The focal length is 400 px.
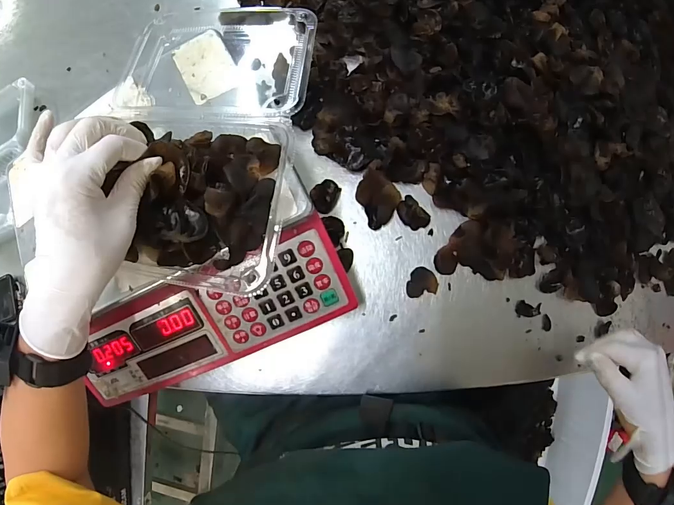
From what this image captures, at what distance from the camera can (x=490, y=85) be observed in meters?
0.38

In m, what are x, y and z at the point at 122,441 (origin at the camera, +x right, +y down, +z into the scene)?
(-0.388, 0.372, 0.615)

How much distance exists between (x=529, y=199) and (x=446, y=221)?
9.5 cm

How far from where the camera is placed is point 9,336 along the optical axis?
19.6 cm

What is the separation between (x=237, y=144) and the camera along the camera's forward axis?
286 mm

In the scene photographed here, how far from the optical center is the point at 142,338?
34.4 cm

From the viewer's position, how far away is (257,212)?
0.27 meters

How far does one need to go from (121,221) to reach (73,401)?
6.05 inches

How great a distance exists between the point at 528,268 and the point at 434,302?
0.369ft

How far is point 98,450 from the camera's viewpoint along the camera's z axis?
555 millimetres

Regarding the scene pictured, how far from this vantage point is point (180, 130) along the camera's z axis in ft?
1.05

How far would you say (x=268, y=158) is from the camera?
293 millimetres

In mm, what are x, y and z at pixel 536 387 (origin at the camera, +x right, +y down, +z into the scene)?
(687, 425, 1142)

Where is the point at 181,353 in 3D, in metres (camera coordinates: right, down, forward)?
(-0.147, 0.099, 0.355)

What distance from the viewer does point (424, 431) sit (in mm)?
339
